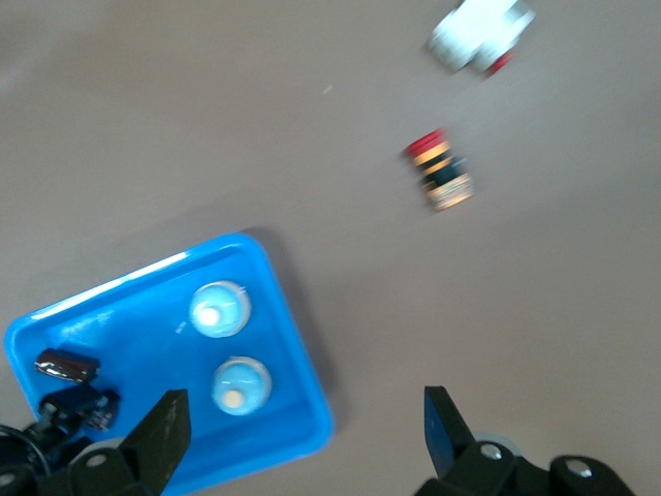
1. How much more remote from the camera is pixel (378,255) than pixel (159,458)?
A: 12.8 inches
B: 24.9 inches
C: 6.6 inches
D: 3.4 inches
A: 12.8 inches
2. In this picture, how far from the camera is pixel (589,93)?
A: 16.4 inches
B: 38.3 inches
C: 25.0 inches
A: 16.4 inches
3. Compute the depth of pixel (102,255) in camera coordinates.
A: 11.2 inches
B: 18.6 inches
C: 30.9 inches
B: 18.6 inches
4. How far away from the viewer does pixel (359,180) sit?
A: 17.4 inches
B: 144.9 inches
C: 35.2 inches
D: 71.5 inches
A: 17.4 inches
